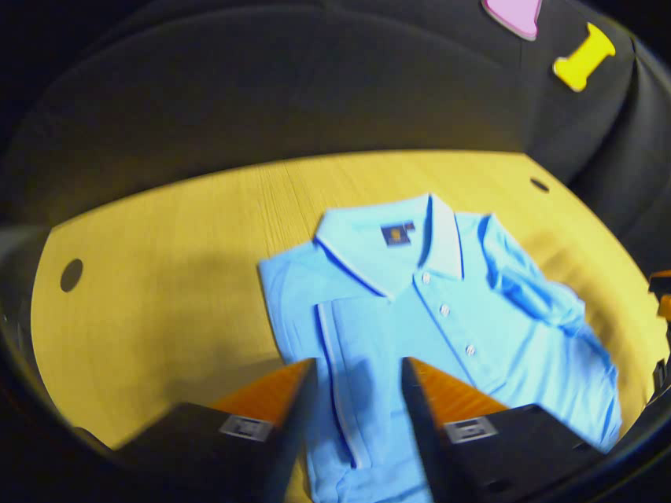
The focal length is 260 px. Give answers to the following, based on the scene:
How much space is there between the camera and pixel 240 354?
0.18 metres

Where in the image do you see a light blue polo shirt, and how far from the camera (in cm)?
(443, 331), 19.9 cm

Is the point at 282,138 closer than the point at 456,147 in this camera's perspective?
Yes

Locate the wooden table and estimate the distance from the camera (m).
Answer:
(175, 276), 0.224 m

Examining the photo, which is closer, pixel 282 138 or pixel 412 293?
pixel 412 293

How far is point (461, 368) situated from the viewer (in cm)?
17.5

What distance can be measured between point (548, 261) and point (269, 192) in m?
0.41

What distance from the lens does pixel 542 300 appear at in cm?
20.0

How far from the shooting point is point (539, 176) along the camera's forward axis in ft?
1.57

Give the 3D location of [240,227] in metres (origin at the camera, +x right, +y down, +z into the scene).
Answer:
(-0.108, -0.030, 0.273)

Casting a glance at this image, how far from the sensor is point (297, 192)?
321 mm

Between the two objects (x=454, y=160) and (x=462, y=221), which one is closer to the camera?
(x=462, y=221)

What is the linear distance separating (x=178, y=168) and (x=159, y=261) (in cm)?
14.7

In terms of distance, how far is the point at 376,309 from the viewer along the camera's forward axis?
0.21m

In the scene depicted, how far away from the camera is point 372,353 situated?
0.604 feet

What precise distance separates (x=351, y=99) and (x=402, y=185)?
159mm

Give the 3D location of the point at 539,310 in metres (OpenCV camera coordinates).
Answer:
(0.213, 0.074, 0.199)

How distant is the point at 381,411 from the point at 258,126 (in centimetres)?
35.1

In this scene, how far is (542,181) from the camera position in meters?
0.46
